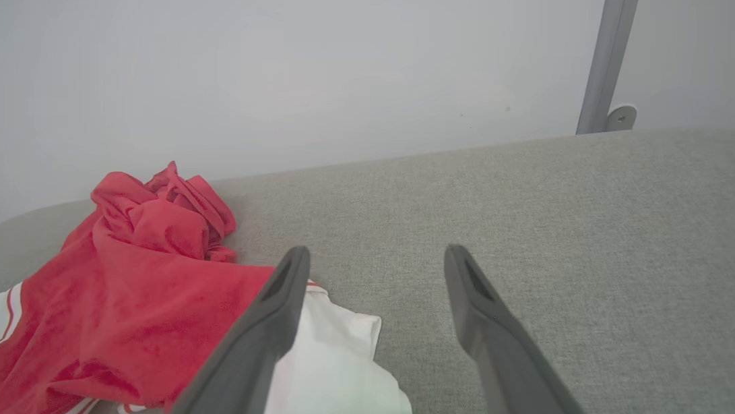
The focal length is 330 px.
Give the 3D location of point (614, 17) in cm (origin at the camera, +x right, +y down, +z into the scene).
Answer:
(33.4, -25.6, 43.0)

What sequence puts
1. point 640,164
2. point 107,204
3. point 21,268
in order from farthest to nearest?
point 21,268 > point 107,204 > point 640,164

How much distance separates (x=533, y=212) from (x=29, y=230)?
646 mm

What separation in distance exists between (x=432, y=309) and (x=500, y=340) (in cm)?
15.8

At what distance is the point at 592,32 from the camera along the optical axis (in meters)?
0.40

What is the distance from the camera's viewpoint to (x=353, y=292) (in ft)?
0.81

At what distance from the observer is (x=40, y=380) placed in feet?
0.71

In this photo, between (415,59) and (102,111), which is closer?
(415,59)

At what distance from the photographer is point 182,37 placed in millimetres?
438

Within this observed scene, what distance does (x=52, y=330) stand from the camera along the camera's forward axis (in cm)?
24.3

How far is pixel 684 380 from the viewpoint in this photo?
0.17 metres

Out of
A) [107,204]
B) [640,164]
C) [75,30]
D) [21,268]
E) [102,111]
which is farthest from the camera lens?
[102,111]

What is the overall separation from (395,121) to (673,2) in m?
0.40

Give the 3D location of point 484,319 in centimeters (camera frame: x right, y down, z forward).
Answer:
(2.8, 2.7, 7.9)

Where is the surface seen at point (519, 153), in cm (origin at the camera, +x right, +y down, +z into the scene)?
(15.9, -5.6, 34.5)

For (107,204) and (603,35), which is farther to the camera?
(603,35)

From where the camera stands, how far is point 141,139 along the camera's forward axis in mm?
559

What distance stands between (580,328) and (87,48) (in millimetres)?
658

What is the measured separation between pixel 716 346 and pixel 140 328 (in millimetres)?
336

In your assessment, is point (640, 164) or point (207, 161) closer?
point (640, 164)

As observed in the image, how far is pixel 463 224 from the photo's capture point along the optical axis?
0.27 m

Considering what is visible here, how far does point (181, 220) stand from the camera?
269mm

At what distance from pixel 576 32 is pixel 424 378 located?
0.45 metres
